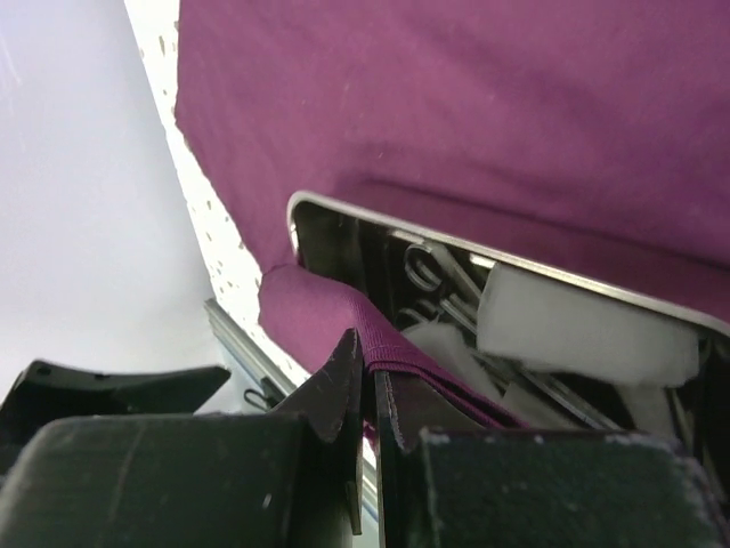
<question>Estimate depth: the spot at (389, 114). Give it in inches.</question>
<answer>Around 9.0 in.</answer>
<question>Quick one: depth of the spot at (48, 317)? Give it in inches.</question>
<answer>Around 23.7 in.</answer>
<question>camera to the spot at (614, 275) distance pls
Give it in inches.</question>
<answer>Around 5.7 in.</answer>
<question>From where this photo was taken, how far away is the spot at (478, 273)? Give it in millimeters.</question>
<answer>Around 232 mm.</answer>
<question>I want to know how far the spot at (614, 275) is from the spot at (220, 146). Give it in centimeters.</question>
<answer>Around 37.5 cm.</answer>
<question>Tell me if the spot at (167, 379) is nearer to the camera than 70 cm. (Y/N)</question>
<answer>Y.</answer>
